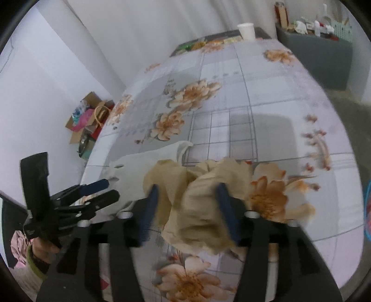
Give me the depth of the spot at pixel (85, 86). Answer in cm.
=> 90.7 cm
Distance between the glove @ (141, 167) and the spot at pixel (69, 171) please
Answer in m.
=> 1.315 m
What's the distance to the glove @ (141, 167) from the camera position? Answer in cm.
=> 20.6 cm
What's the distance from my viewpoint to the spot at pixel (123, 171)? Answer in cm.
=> 21.9 cm
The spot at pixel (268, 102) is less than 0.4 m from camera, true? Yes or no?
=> yes
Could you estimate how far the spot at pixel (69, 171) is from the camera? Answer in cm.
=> 100.4 cm
